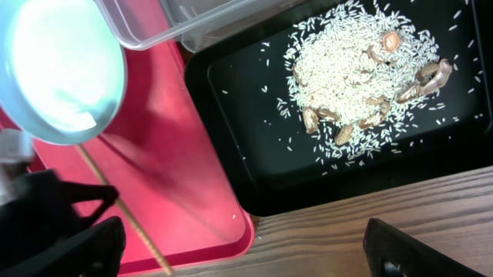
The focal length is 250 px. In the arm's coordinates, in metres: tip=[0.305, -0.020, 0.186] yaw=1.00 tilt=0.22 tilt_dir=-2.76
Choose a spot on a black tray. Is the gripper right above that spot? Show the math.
Black tray: at (280, 184)
Spot straight below the gripper: (276, 118)
Offset right in the image ≈ 0.008 m
Offset up in the image ≈ -0.081 m
Image right, in the arm's axes = (cos(yaw), sin(yaw)) = (cos(1.00), sin(1.00)) = (0.540, 0.841)
Image up, in the arm's axes = (-sin(yaw), cos(yaw)) = (-0.841, 0.540)
Move = offset right × image right + offset up × image up = 0.008 × (0.540, 0.841) + (-0.081) × (-0.841, 0.540) = (0.072, -0.037) m
Target = tip + move = (0.305, -0.020) + (0.072, -0.037) = (0.377, -0.057) m
Distance to move = √(0.072² + (-0.037)²) = 0.081 m
Lined up (within 0.02 m)? 0.081 ≥ 0.02, so no
